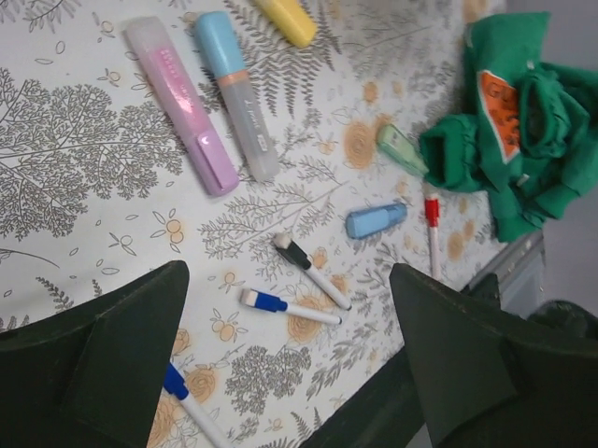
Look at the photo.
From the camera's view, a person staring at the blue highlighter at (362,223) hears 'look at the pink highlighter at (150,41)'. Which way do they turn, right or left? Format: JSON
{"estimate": "left"}

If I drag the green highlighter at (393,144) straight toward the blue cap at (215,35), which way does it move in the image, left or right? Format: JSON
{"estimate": "left"}

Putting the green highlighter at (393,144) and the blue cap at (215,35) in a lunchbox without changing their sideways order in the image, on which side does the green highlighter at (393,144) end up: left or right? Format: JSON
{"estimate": "right"}

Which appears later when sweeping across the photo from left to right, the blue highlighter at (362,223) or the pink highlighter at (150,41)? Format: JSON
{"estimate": "the blue highlighter"}

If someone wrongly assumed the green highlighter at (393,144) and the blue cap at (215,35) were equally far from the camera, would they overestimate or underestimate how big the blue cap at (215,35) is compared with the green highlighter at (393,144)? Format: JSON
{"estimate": "overestimate"}

